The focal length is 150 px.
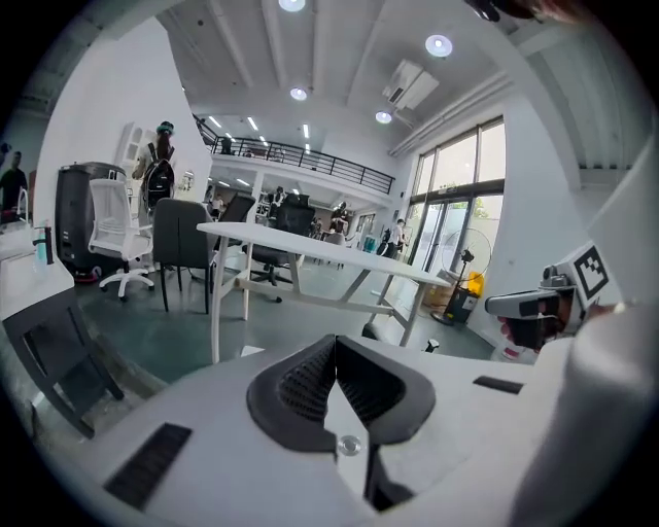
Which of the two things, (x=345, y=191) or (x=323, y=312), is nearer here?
(x=323, y=312)

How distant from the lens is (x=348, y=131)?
498.9 cm

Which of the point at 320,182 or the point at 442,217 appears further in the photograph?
the point at 320,182

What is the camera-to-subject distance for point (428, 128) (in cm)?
324.1

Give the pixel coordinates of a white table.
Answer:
[310,257]

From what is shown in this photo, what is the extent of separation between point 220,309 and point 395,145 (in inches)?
293.56

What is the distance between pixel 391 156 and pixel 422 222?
344.3cm

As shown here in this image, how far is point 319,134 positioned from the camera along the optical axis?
535.7 centimetres

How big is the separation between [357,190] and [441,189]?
2944 mm

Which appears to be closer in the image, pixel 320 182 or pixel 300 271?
pixel 300 271

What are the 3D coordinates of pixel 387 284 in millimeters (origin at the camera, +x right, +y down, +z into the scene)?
(418, 183, 1113)

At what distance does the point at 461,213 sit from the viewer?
9.594 ft

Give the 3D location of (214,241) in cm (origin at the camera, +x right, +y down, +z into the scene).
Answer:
(-76.4, -12.3, 87.2)

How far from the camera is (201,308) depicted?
3.279ft

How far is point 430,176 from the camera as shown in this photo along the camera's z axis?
391.9 cm

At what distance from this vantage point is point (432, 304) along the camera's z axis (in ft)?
8.141

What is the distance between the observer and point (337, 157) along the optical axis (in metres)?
5.219

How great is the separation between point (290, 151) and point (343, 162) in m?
2.059
